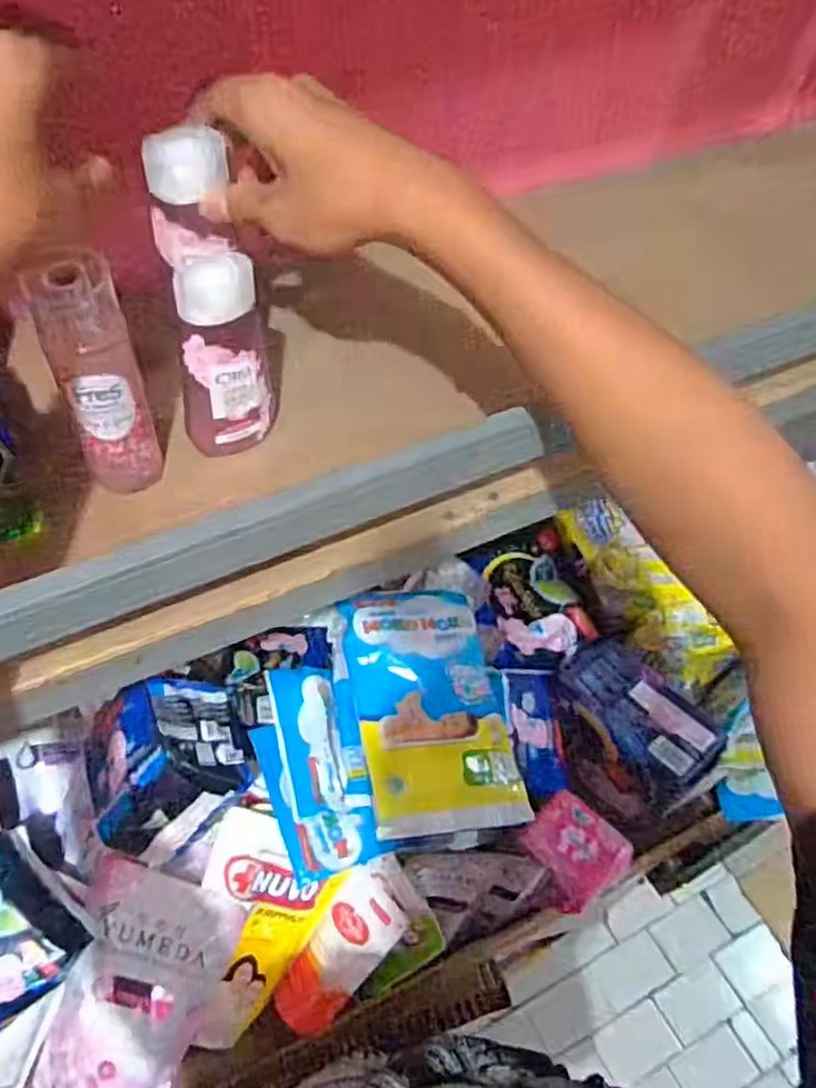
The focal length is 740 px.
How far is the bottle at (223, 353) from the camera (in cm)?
43.9
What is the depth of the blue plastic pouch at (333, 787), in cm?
64.5
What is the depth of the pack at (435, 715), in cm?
66.1
